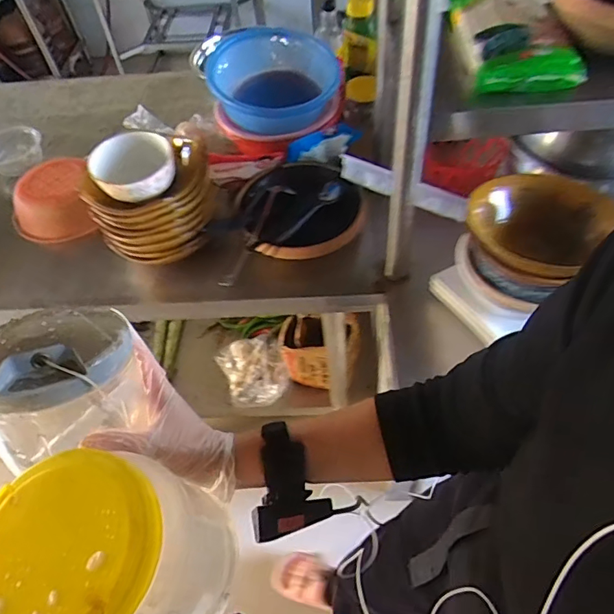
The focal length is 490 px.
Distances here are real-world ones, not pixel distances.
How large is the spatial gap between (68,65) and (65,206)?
196.8 centimetres

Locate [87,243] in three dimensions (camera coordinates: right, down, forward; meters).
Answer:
(-0.418, -0.120, 0.937)

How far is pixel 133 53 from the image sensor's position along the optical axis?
7.366 ft

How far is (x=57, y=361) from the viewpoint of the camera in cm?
36.3

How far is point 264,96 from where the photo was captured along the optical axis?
1154 mm

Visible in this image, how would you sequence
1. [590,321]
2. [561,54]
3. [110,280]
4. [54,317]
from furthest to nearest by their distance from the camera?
[110,280] → [561,54] → [54,317] → [590,321]

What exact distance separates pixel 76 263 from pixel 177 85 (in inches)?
21.57

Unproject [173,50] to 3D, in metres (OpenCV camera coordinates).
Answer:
(-0.651, -1.247, 2.394)

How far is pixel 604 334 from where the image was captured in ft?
0.854

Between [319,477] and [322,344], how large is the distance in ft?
2.588

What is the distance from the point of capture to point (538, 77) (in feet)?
1.943

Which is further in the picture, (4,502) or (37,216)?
(37,216)

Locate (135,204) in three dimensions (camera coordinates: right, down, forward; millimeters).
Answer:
(-273, -162, 780)

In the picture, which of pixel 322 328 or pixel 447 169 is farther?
pixel 322 328

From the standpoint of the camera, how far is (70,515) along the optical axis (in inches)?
11.67

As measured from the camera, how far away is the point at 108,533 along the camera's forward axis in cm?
28.7

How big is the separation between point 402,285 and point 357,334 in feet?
1.370

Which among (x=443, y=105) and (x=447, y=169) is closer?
(x=443, y=105)

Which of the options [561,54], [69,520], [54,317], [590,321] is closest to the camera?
[590,321]

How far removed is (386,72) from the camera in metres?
0.800

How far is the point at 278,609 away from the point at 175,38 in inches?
91.87

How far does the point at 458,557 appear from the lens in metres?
0.490

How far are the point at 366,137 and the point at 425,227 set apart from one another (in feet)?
1.053
